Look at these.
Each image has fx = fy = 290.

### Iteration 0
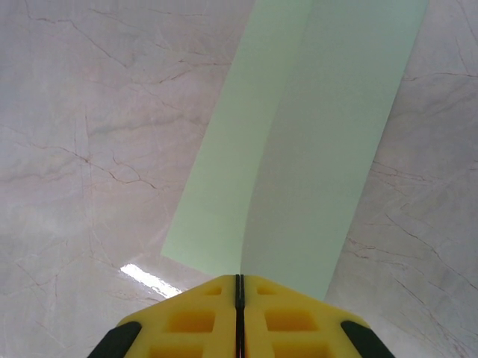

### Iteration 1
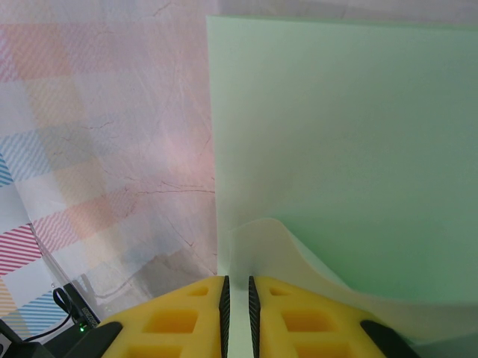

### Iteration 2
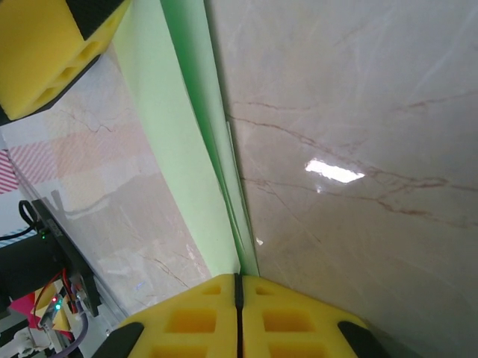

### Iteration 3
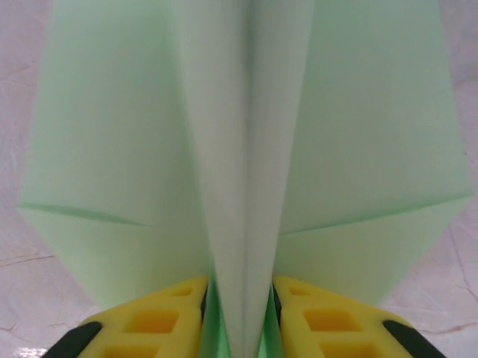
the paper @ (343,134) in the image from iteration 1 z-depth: 5.5 centimetres.
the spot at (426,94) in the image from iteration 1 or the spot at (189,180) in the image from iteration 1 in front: The spot at (426,94) in the image from iteration 1.
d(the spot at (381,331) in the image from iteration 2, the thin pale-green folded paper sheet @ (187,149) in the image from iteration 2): 6.9 centimetres.
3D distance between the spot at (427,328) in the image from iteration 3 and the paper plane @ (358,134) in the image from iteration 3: 7.2 centimetres.
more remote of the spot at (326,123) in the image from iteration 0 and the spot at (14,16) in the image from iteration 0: The spot at (14,16) in the image from iteration 0.
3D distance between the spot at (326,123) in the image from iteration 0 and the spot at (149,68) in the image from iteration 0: 11.7 centimetres.
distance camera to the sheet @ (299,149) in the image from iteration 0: 16.6 centimetres.
